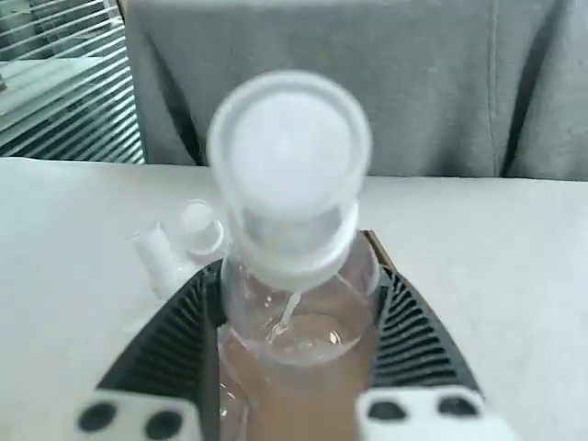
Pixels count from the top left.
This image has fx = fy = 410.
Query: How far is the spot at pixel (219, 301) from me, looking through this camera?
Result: Approximately 4.8 in.
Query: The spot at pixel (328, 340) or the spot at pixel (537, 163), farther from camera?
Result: The spot at pixel (537, 163).
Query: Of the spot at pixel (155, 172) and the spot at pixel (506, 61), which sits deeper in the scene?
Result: The spot at pixel (155, 172).
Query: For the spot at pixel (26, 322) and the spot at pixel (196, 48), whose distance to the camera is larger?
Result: The spot at pixel (196, 48).
